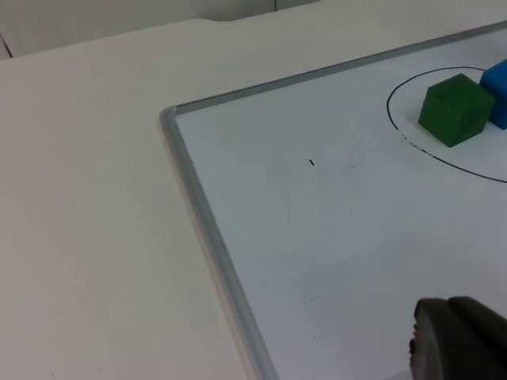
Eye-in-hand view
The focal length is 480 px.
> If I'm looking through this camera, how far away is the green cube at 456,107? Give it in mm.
499
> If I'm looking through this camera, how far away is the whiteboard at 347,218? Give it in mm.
475
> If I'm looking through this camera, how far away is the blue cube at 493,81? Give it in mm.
525
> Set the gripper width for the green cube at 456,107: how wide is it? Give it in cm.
7.8
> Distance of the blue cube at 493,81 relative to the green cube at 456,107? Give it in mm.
65
